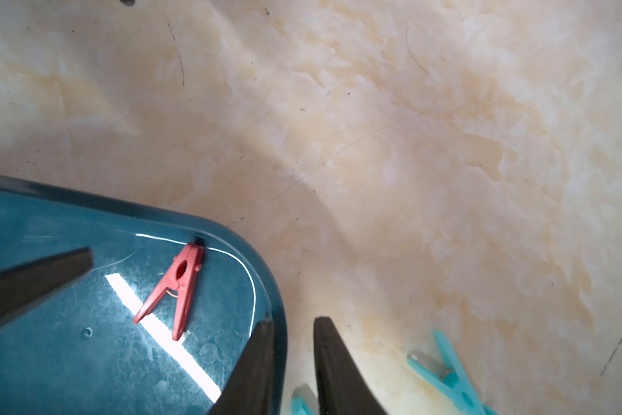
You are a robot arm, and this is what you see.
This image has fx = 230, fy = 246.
1. If the end effector should aim straight at the storage box at (47,342), what in-plane move is needed? Roughly is fine.
left: 155 mm, down: 46 mm
